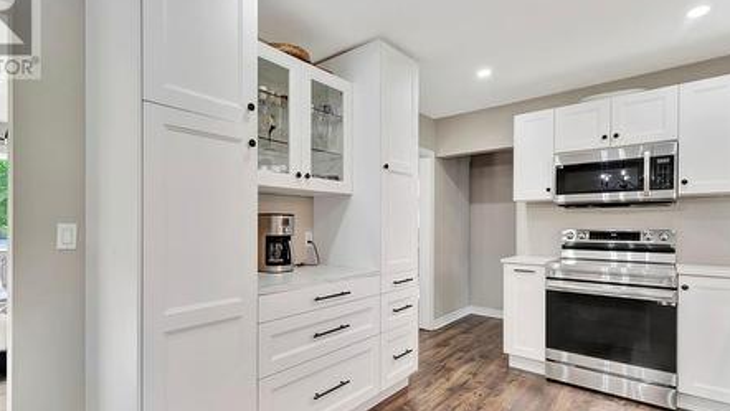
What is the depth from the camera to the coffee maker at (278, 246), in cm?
229.9
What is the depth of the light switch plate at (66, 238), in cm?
163.2
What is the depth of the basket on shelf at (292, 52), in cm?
224.4
